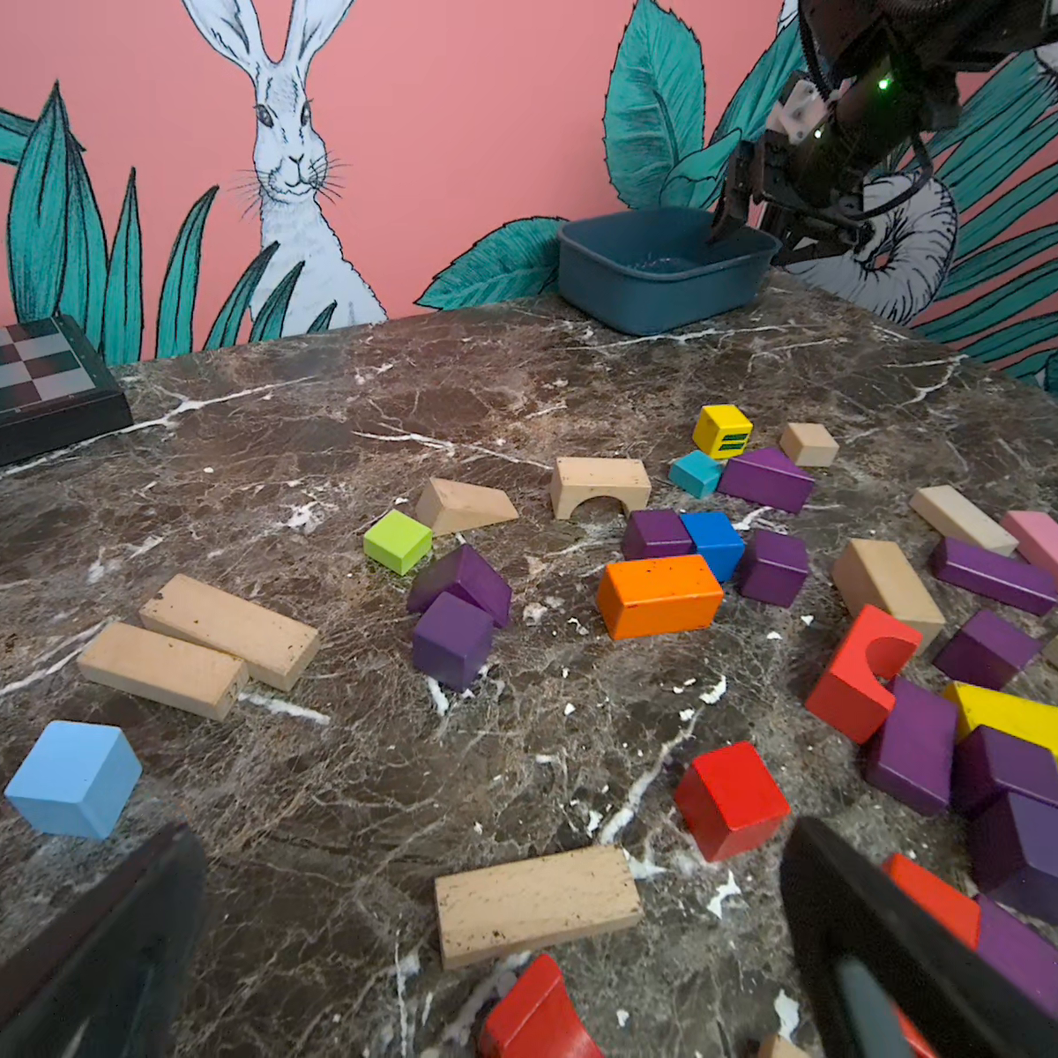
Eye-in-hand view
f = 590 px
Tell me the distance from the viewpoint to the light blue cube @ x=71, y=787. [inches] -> Depth: 8.6 inches.
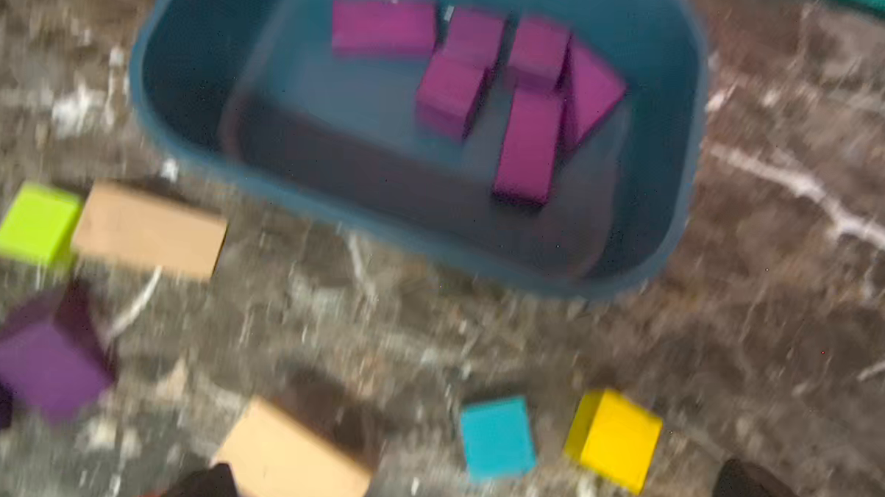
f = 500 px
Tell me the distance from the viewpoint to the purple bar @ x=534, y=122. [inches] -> Depth: 10.6 inches.
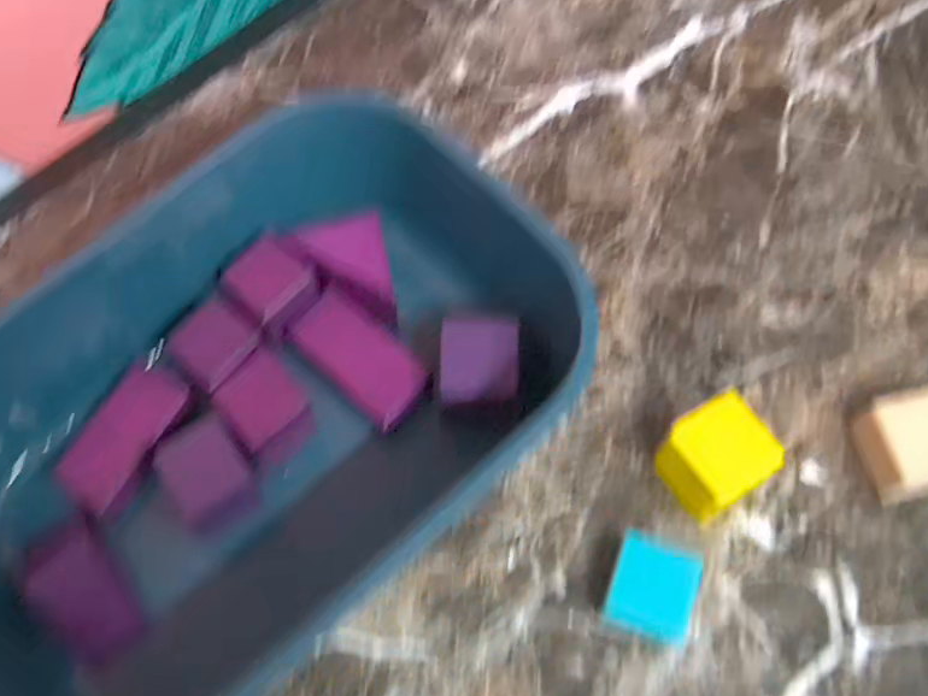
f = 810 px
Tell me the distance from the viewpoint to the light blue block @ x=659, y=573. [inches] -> Depth: 11.5 inches.
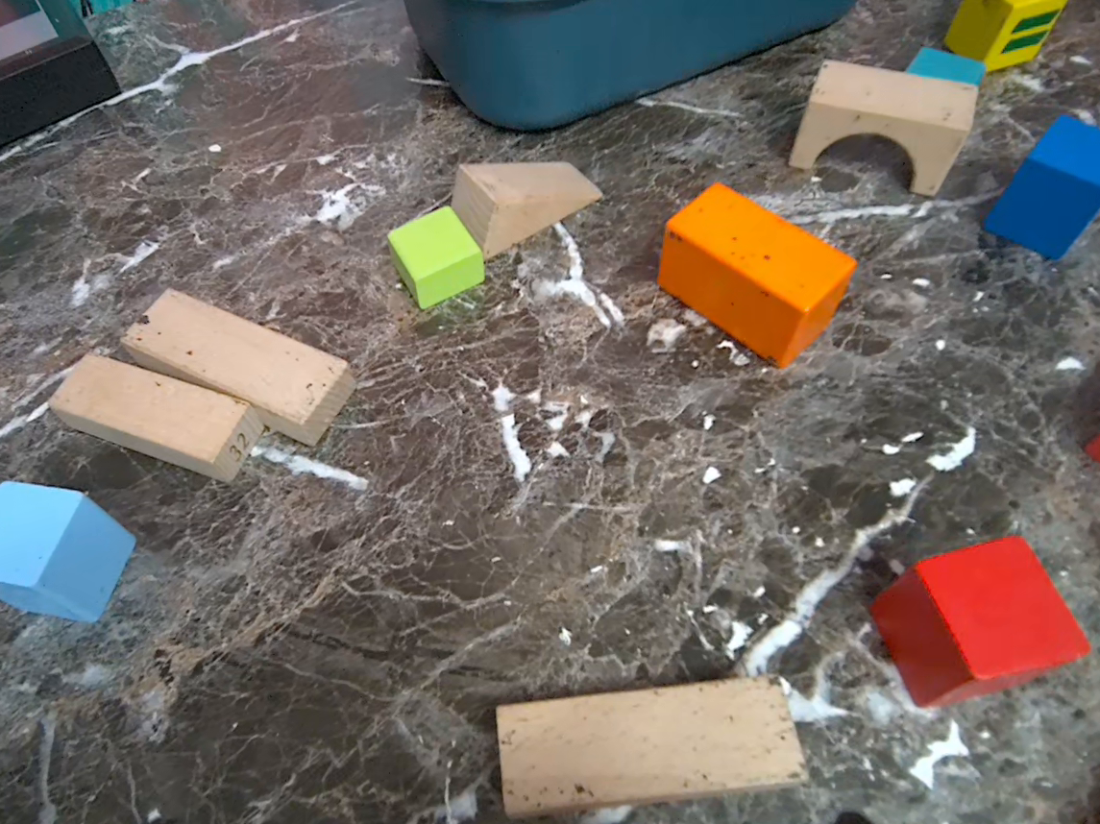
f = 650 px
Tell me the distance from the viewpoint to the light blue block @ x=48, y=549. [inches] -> Depth: 7.3 inches.
